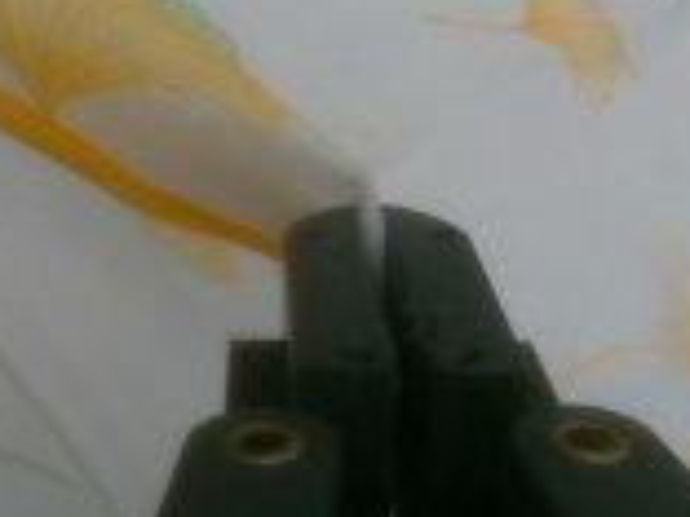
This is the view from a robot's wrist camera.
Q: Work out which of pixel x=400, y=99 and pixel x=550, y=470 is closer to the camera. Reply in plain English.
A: Depth-wise, of pixel x=400, y=99 and pixel x=550, y=470, the nearer is pixel x=550, y=470.
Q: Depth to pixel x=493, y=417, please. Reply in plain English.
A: The distance between the lens and pixel x=493, y=417 is 79 mm.
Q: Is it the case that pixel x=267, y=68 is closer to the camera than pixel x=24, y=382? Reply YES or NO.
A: NO
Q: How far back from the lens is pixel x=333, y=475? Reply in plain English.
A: Pixel x=333, y=475 is at a depth of 68 mm.
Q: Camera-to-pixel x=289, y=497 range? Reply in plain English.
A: As far as I can tell, pixel x=289, y=497 is 66 mm from the camera.
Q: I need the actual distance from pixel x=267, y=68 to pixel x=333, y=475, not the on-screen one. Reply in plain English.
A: In the real scene, pixel x=267, y=68 and pixel x=333, y=475 are separated by 173 mm, point to point.
